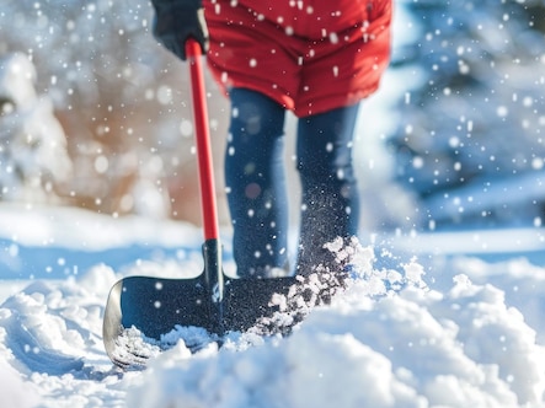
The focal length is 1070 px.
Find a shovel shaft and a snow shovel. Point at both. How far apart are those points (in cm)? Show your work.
Shovel shaft: pixel (202, 139), depth ~ 273.9 cm
Snow shovel: pixel (198, 293), depth ~ 279.4 cm
Gap in the image plane ~ 39.6 cm
Depth gap = 279.4 - 273.9 = 5.5 cm
Straight-line distance = sqrt(gap in the image plane**2 + depth gap**2) = sqrt(39.6**2 + 5.5**2) = 40.0 cm
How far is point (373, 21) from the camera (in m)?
2.935
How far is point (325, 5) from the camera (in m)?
2.810
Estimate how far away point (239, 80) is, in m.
2.801
